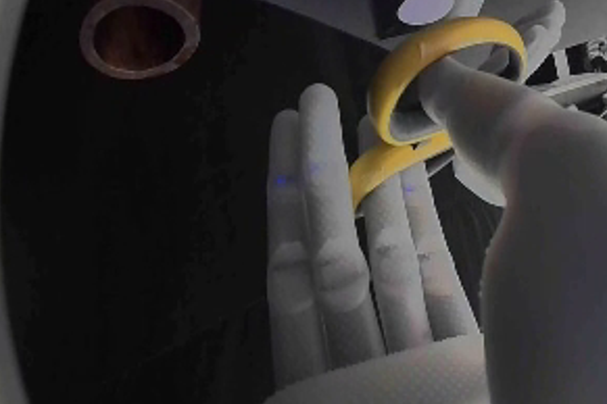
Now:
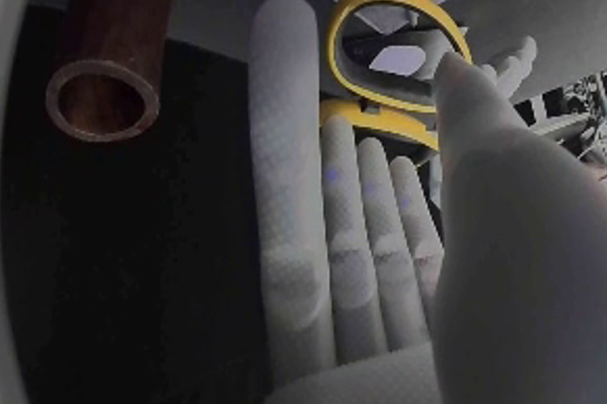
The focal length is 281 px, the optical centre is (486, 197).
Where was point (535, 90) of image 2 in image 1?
[560, 43]
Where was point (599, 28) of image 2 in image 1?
out of view
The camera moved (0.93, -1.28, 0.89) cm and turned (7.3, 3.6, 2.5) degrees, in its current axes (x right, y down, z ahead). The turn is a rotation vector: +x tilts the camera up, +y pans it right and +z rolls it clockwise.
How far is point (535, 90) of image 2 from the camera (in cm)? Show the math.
In image 1: (560, 43)
Lens distortion: too large to triangulate
Depth by eye ≈ 66.5 cm
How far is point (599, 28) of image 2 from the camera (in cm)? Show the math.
In image 1: out of view, so can't triangulate
Depth by eye ≈ 45.8 cm
